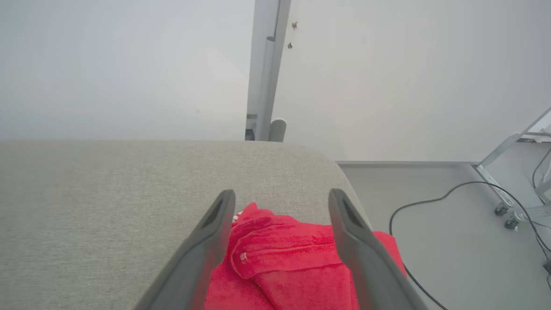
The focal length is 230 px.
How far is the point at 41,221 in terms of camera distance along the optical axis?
24.2 cm

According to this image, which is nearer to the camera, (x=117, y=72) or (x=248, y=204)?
(x=248, y=204)

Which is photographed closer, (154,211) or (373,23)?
(154,211)

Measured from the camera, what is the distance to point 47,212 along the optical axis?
250 mm

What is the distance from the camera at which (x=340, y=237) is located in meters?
0.083

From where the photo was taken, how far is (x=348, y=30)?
0.528m

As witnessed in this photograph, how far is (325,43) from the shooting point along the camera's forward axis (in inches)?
21.09

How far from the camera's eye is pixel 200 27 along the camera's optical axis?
39.4cm

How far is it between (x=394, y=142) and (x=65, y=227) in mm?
927

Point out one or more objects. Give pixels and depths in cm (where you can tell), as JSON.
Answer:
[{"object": "red garment", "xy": [281, 255], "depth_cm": 20.8}, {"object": "black cable", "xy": [445, 194]}]

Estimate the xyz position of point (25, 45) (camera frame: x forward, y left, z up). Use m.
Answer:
(0.341, 0.398, 0.174)

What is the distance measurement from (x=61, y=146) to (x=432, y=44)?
2.780ft

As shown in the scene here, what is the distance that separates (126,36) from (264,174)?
1.063 feet

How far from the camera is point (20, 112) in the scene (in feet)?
1.334

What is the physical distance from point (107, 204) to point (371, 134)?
0.763m

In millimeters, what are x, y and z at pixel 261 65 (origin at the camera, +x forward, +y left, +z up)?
(533, 31, 207)

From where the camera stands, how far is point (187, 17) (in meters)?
0.379
